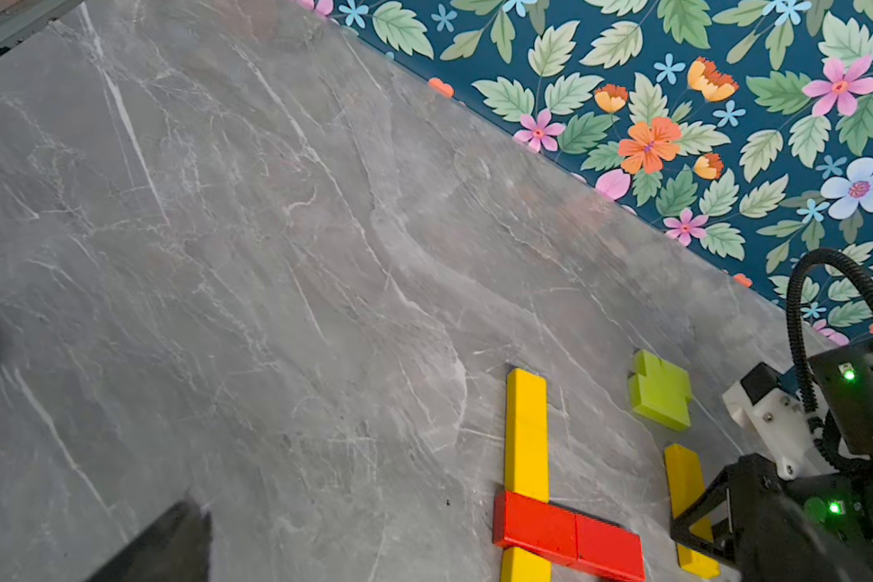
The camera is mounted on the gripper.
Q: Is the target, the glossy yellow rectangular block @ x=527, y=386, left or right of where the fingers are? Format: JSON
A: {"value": "right"}
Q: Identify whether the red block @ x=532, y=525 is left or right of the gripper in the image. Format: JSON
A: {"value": "right"}
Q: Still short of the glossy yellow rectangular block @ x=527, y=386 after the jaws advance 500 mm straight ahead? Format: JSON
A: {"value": false}
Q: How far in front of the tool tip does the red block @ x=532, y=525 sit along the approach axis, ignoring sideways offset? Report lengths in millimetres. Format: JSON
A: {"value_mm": 181}
